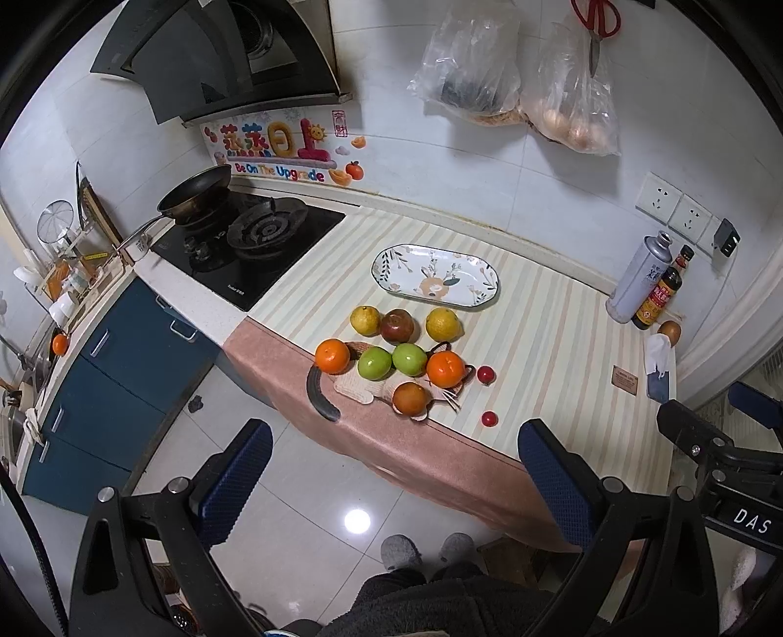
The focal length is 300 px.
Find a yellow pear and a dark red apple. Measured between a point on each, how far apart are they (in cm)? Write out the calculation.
Yellow pear: at (366, 321), depth ≈ 55.5 cm
Dark red apple: at (398, 327), depth ≈ 53.6 cm
Difference across the image ≈ 6.0 cm
Depth difference = 55.5 - 53.6 = 1.9 cm
Total distance = √(difference across the image² + depth difference²) = √(6.0² + 1.9²) = 6.3 cm
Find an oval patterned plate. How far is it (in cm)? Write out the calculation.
Position in the image: (436, 276)
Edge pixels: (372, 263), (500, 289)
Apparent size = √((500 - 372)² + (289 - 263)²) = 131 px
True size ≈ 28.9 cm
Distance = focal length · true size / apparent size = 300 · 28.9 / 131 = 66.2 cm
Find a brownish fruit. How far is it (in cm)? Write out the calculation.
Position in the image: (411, 400)
Edge pixels: (394, 391), (427, 408)
Apparent size = √((427 - 394)² + (408 - 391)²) = 37 px
True size ≈ 6.0 cm
Distance = focal length · true size / apparent size = 300 · 6.0 / 37 = 48.6 cm
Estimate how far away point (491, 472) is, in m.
0.430
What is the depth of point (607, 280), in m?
0.598
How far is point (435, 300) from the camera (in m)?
0.611
